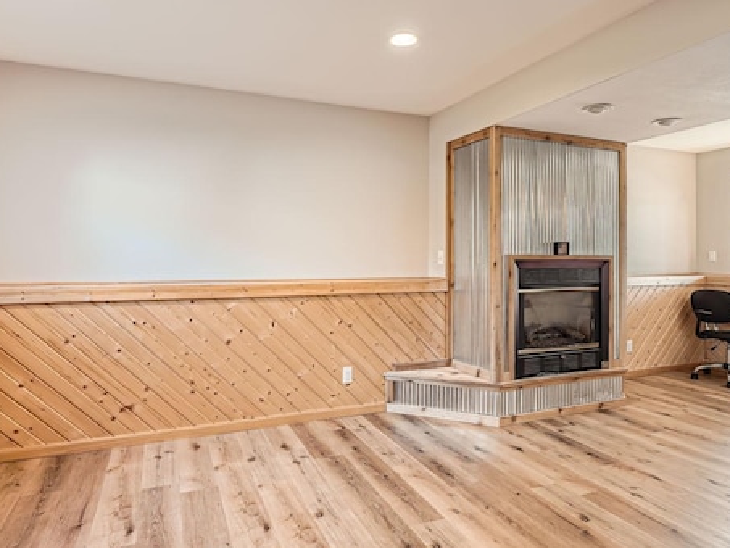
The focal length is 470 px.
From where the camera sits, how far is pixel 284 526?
236cm

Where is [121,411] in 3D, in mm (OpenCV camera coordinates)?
(-1734, 980, 3375)

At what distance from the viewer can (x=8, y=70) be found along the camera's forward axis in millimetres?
3275

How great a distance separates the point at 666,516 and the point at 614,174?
2.95m

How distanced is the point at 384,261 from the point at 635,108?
234 centimetres

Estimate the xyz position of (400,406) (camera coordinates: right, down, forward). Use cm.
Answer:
(31, 115, 409)

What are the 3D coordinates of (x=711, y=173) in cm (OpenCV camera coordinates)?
(422, -123, 566)

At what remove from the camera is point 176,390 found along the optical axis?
3505 millimetres

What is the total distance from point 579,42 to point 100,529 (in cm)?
381

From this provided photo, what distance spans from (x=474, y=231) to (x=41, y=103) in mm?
3446

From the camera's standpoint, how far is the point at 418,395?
4.03 m

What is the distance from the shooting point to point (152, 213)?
3658 mm

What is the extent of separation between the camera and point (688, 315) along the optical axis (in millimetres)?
5542

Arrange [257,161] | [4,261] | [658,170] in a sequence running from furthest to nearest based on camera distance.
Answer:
[658,170] > [257,161] > [4,261]

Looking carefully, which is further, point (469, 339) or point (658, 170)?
point (658, 170)

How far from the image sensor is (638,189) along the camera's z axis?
5494mm

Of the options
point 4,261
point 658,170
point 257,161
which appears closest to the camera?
point 4,261

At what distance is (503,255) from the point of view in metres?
3.82

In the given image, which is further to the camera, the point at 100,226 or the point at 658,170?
the point at 658,170

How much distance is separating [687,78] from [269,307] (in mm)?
3162

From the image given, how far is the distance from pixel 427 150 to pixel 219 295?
2.44 m

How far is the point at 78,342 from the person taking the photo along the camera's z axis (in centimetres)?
325
